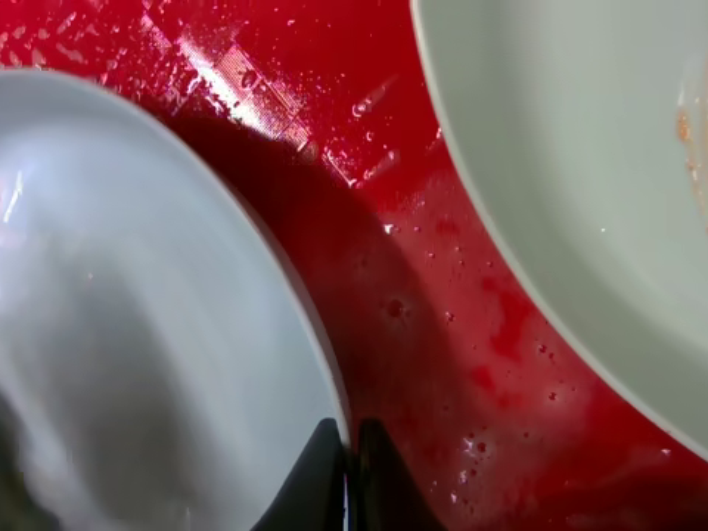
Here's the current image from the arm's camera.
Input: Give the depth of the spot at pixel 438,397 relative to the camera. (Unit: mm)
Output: approximately 104 millimetres
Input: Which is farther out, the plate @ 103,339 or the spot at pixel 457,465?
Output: the plate @ 103,339
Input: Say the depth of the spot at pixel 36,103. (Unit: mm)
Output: approximately 126 millimetres
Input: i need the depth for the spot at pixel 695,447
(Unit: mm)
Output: approximately 70 millimetres
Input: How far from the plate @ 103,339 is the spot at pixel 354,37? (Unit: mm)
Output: approximately 108 millimetres
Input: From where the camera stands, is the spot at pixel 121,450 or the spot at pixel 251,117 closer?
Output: the spot at pixel 251,117
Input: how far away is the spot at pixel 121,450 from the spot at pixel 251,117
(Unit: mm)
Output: approximately 105 millimetres
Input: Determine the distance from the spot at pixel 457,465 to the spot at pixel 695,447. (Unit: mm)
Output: approximately 47 millimetres
